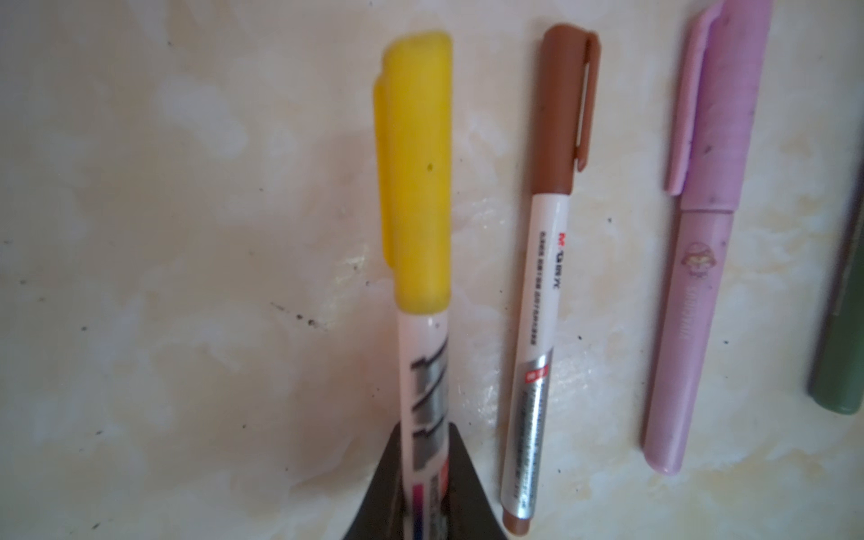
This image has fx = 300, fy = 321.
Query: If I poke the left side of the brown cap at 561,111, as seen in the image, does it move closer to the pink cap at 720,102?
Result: Yes
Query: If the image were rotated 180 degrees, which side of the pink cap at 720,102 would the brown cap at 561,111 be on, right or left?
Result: Right
